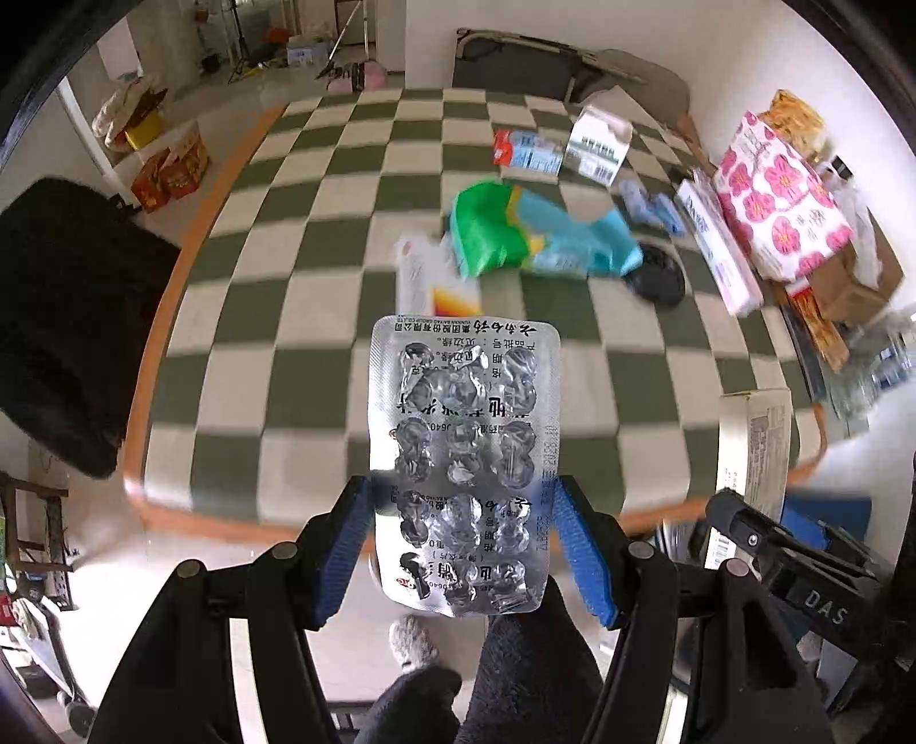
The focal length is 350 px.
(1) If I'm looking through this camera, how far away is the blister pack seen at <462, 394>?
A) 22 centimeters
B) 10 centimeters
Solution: B) 10 centimeters
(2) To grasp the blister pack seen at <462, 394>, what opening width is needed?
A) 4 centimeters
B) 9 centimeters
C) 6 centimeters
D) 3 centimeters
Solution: C) 6 centimeters
